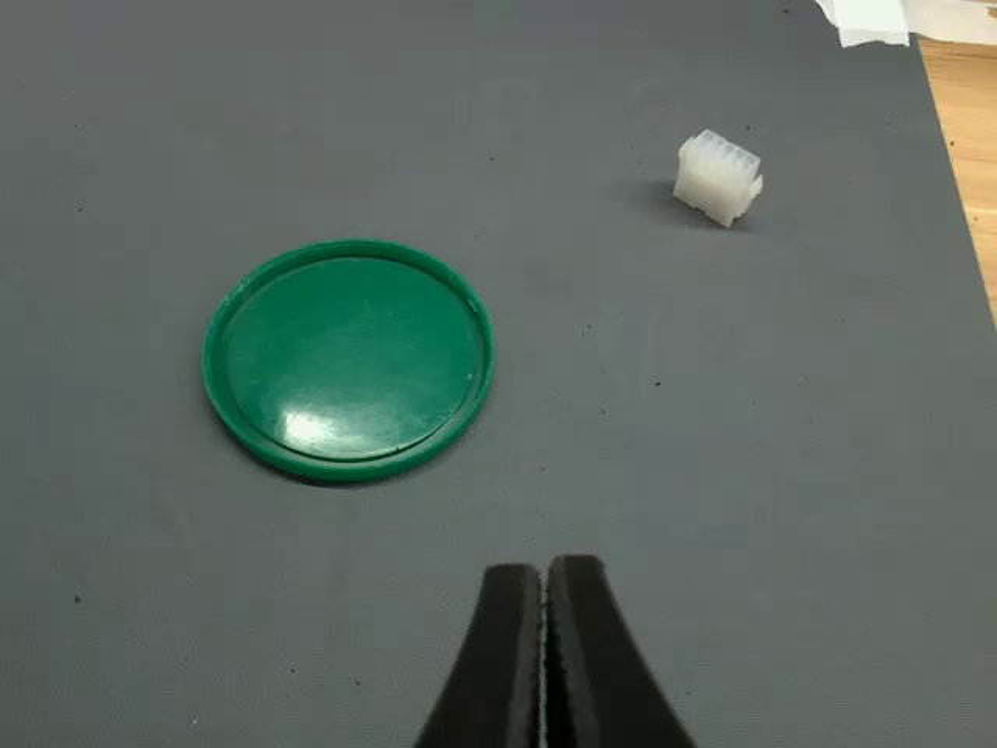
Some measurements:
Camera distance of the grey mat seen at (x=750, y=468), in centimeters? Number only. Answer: 27.7
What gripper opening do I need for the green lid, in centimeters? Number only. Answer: 8.7
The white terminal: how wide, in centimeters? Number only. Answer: 3.1
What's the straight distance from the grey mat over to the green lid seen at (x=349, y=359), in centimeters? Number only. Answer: 12.4
